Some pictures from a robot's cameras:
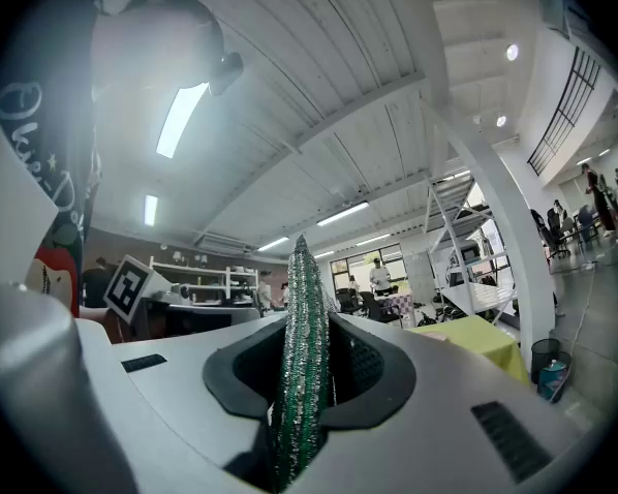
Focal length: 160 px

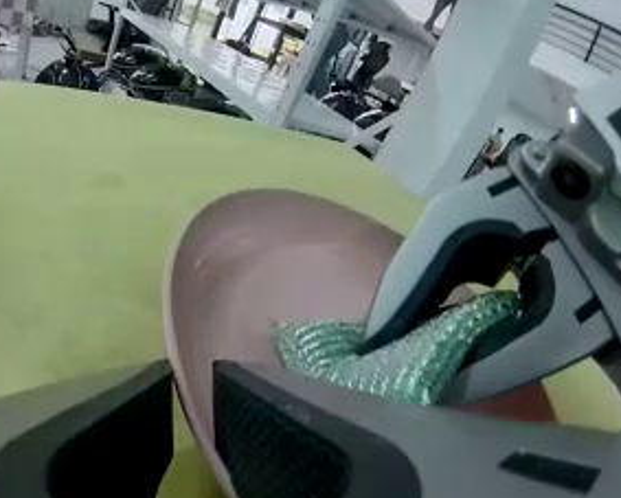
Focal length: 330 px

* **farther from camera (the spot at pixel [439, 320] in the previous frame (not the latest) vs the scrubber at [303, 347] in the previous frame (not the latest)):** the spot at pixel [439, 320] in the previous frame (not the latest)
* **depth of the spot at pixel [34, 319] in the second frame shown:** 0.11 m
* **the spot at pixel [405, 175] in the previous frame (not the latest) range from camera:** 2.64 m
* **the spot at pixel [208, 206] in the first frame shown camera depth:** 2.88 m
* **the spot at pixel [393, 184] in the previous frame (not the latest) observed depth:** 2.85 m
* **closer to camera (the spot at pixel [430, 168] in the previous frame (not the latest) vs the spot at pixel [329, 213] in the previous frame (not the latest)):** the spot at pixel [430, 168] in the previous frame (not the latest)
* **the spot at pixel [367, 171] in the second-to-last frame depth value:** 2.54 m
